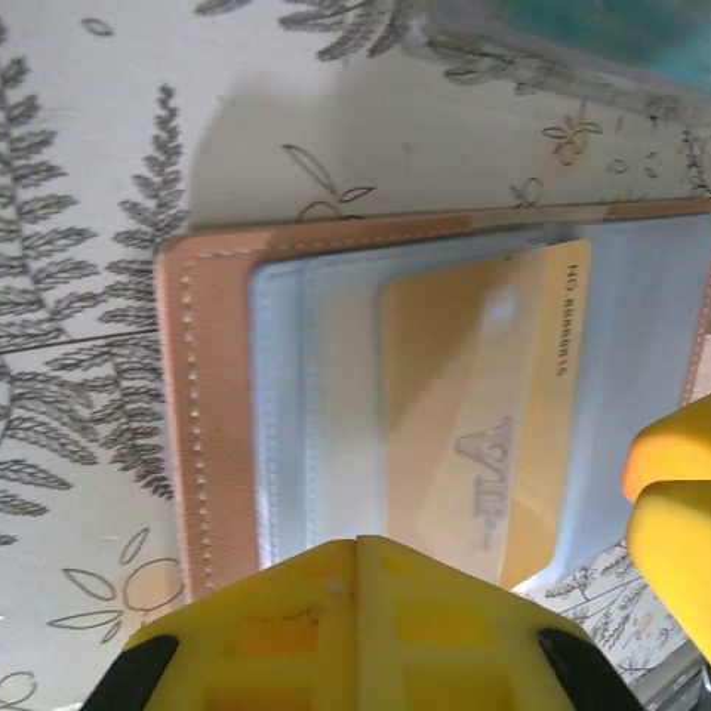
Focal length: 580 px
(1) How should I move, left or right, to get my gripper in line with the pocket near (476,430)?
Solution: Right.
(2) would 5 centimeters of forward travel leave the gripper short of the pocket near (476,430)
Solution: No.
